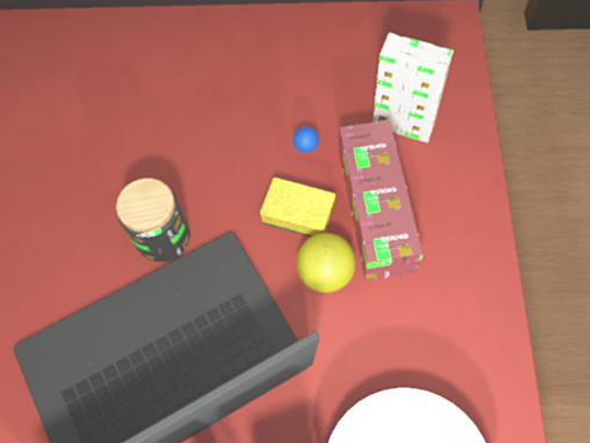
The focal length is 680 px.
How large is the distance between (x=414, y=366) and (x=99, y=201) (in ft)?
1.692

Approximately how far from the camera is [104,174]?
1035 mm

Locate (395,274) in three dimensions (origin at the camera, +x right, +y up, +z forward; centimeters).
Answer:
(14.0, -7.3, 93.7)

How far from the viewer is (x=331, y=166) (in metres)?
1.025

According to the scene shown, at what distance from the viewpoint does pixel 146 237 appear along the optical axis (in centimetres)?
88.7

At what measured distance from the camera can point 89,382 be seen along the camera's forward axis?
0.887m

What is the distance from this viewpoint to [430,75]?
89.6cm

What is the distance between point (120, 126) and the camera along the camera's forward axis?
3.517ft

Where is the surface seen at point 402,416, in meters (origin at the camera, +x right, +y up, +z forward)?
(0.134, -0.244, 0.840)

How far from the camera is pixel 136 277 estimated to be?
961 mm

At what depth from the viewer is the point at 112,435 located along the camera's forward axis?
0.857 m

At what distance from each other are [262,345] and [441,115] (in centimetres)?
45.8

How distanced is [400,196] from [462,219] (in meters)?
0.120

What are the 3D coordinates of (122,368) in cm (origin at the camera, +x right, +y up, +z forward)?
(-22.6, -19.3, 89.2)

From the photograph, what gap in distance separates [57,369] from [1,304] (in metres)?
0.137

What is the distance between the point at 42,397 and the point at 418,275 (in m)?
0.525

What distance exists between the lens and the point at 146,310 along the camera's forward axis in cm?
92.6
